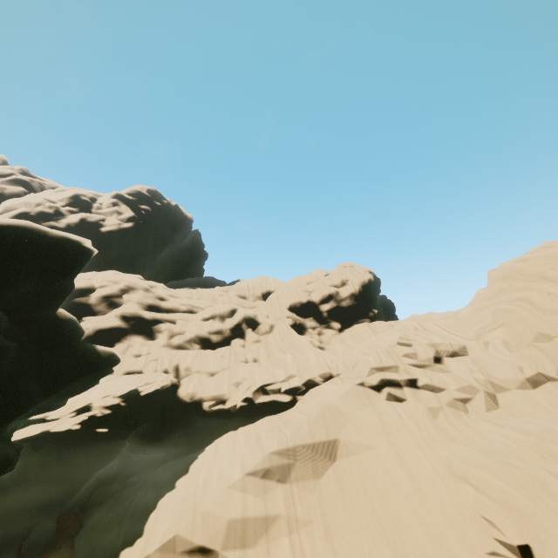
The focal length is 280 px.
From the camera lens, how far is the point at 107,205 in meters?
52.6

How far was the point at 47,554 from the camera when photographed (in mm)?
17562

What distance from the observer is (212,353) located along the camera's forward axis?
25.7 metres

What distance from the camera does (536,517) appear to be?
9.35 metres

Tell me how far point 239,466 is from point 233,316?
55.6ft

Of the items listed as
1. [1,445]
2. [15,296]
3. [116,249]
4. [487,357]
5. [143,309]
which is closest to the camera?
[1,445]

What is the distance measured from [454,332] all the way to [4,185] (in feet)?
262

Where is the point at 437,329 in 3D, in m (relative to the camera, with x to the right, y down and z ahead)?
(13.07, 4.14, 23.05)

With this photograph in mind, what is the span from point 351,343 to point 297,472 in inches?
682

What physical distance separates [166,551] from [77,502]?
44.8ft

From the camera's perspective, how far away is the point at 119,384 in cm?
2167

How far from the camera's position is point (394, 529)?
1170cm

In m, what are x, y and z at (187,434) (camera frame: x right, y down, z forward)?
(-7.57, 12.80, 22.95)

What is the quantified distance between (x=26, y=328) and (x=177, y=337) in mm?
20734

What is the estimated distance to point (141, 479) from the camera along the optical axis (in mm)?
21859

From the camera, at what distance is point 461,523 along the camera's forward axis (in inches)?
439

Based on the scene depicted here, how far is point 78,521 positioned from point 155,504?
8.69 meters

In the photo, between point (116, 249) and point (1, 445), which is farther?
point (116, 249)

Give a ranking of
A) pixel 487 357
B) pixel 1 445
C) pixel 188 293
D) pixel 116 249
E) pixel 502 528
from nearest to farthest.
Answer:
pixel 1 445 → pixel 502 528 → pixel 487 357 → pixel 188 293 → pixel 116 249

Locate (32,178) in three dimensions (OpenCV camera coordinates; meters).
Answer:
(-52.75, -21.57, 59.75)

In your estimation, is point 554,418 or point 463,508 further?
point 554,418

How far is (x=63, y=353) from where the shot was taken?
8.98 metres

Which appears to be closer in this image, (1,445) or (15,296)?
(1,445)
